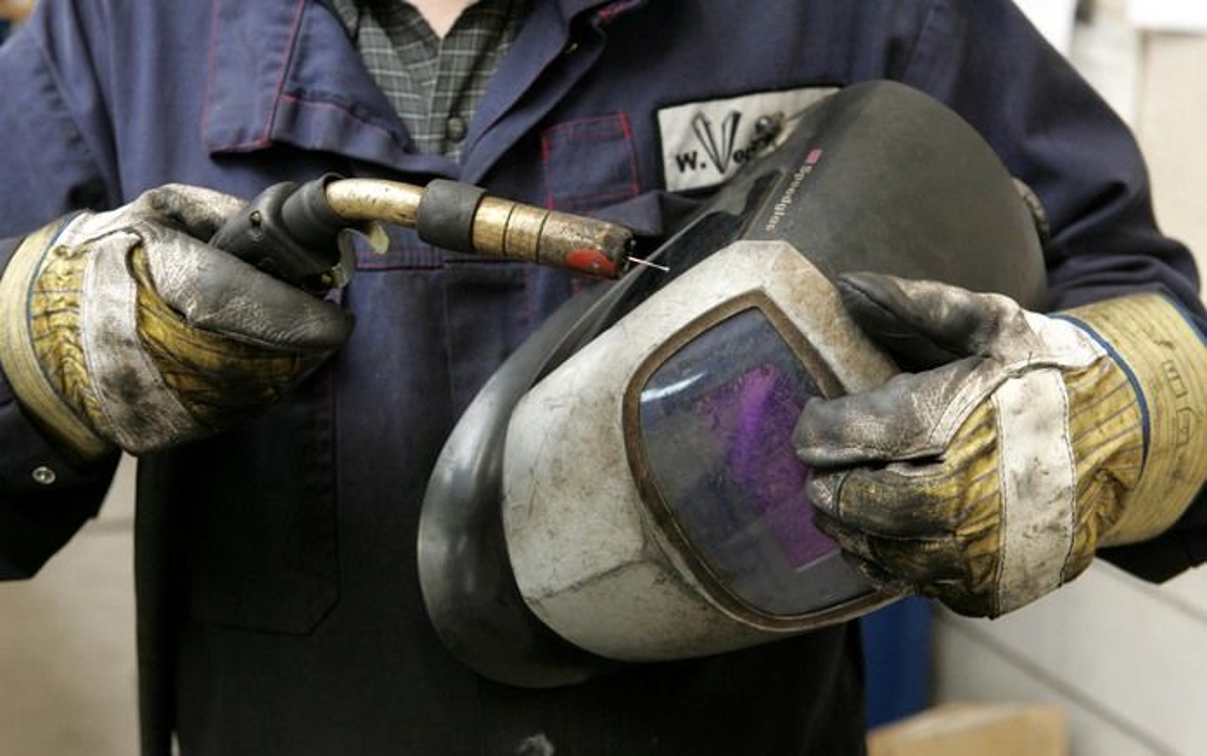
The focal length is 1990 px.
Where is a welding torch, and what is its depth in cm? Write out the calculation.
Position in the image: (429, 210)
Edge pixels: (225, 224), (630, 234)
Size in pixels = √((630 - 225)² + (234 - 224)²) = 405 px
Actual size ≈ 18.6 cm
Depth = focal length · actual size / size in pixels = 1990 · 18.6 / 405 = 91.4 cm
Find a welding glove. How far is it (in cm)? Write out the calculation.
Position in the image: (1009, 440)
Edge pixels: (811, 485), (1206, 395)
Size in pixels = √((1206 - 811)² + (485 - 395)²) = 405 px
Actual size ≈ 17.8 cm
Depth = focal length · actual size / size in pixels = 1990 · 17.8 / 405 = 87.5 cm
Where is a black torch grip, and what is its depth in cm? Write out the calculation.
Position in the image: (287, 234)
Edge pixels: (222, 227), (339, 241)
Size in pixels = √((339 - 222)² + (241 - 227)²) = 118 px
Actual size ≈ 5.5 cm
Depth = focal length · actual size / size in pixels = 1990 · 5.5 / 118 = 92.8 cm
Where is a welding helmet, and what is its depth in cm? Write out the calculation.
Position in the image: (704, 403)
Edge pixels: (471, 663), (964, 123)
Size in pixels = √((964 - 471)² + (663 - 123)²) = 731 px
Actual size ≈ 34.3 cm
Depth = focal length · actual size / size in pixels = 1990 · 34.3 / 731 = 93.4 cm
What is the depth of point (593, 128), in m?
1.060
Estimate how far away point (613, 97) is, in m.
1.065
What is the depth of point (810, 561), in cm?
93.2
